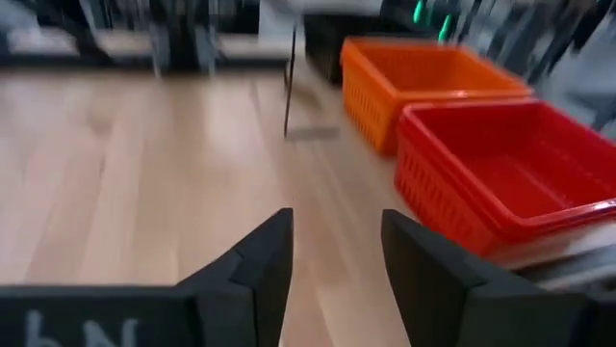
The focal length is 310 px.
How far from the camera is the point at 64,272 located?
31.5 cm

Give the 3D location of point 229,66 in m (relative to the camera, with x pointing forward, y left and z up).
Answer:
(0.715, 0.174, 0.246)

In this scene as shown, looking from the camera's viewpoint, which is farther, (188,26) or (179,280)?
(188,26)

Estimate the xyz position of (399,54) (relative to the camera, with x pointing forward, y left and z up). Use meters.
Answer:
(0.345, -0.104, 0.132)

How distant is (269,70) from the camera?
0.755 meters

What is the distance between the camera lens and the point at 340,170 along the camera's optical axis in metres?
0.513

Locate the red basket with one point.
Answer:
(500, 165)

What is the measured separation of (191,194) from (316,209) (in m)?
0.171

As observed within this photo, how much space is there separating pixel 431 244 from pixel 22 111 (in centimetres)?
65.1

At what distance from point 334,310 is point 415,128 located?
21.5 cm

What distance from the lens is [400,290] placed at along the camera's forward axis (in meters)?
0.090

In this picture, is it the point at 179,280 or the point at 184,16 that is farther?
the point at 184,16

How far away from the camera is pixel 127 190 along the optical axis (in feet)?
1.327

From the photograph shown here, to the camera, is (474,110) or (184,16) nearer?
(474,110)

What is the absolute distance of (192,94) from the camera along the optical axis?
61.7 centimetres

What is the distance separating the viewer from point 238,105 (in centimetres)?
61.5

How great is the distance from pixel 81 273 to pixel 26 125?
0.304 meters

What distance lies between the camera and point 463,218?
192 mm
